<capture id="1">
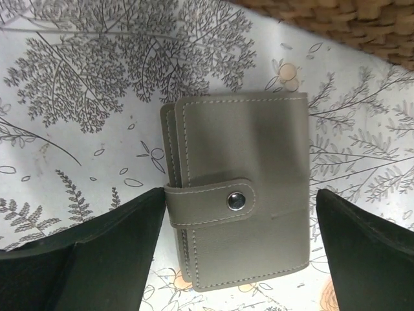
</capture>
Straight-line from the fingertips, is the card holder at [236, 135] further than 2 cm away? Yes
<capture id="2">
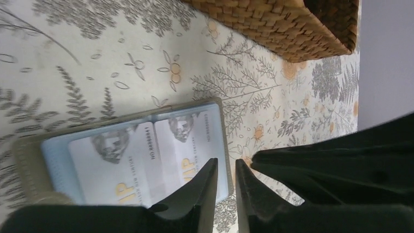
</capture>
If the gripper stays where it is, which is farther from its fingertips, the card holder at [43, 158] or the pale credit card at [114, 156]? The card holder
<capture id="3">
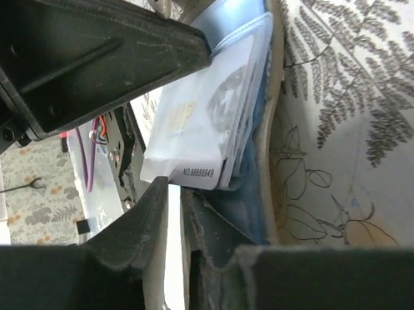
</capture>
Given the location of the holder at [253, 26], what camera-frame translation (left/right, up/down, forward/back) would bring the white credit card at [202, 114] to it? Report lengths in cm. 2 cm to the right / 3 cm up / 2 cm back
